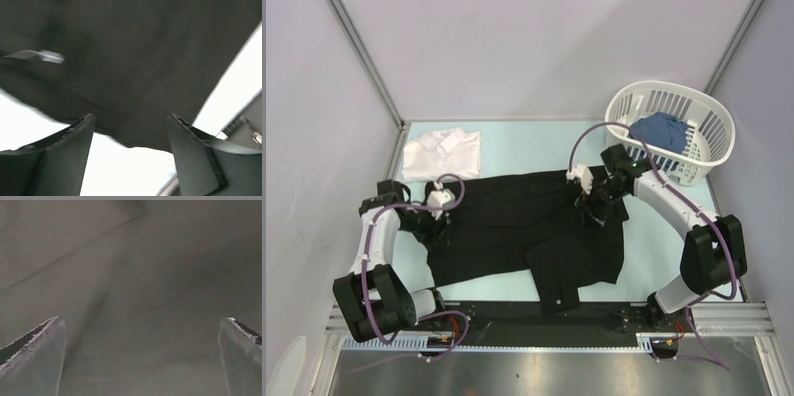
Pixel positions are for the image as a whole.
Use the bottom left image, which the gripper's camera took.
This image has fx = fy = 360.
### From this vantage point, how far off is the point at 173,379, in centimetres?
27.8 centimetres from the camera.

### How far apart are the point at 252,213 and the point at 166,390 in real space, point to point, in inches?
Estimated: 5.8 inches.

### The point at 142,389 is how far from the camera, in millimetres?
I'd say 289 millimetres.

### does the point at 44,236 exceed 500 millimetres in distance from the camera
Nope.

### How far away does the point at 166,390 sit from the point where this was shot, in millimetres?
Approximately 283 millimetres.

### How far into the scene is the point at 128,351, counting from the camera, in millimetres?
The camera is 280 millimetres from the point at 128,351.

